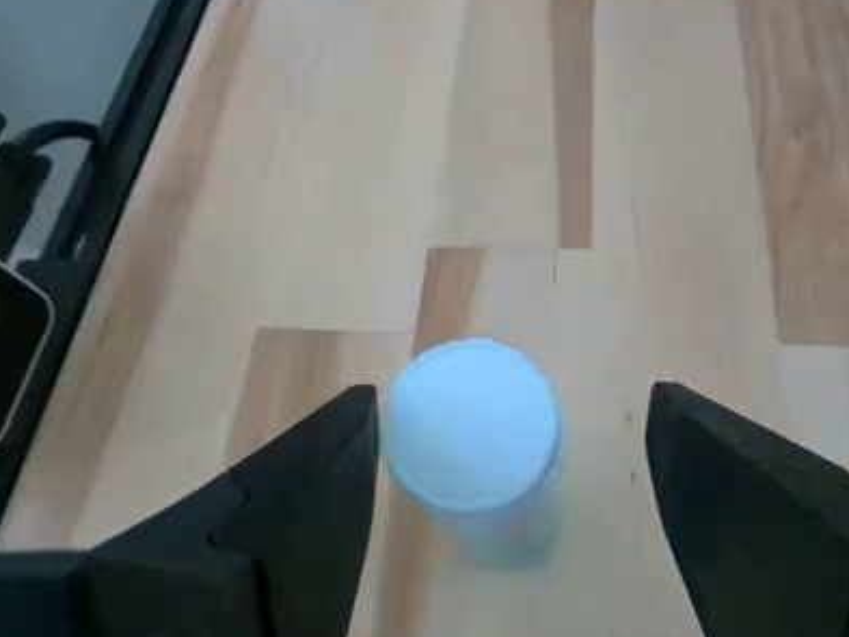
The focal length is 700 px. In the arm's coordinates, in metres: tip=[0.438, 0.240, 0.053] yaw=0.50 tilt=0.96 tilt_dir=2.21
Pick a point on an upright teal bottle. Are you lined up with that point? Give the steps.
Upright teal bottle: pixel (476, 428)
Going straight down, the gripper lands at: (518, 413)
Offset right in the image ≈ -0.006 m
Offset up in the image ≈ -0.004 m
Image right, in the arm's axes = (cos(yaw), sin(yaw)) = (cos(0.50), sin(0.50)) = (0.878, 0.479)
Image up, in the arm's axes = (-sin(yaw), cos(yaw)) = (-0.479, 0.878)
Move = offset right × image right + offset up × image up = -0.006 × (0.878, 0.479) + (-0.004) × (-0.479, 0.878) = (-0.003, -0.006) m
New position = tip + move = (0.438, 0.240) + (-0.003, -0.006) = (0.435, 0.234) m
Distance to move = √((-0.003)² + (-0.006)²) = 0.007 m
Lined up (within 0.02 m)? 0.007 < 0.02, so yes
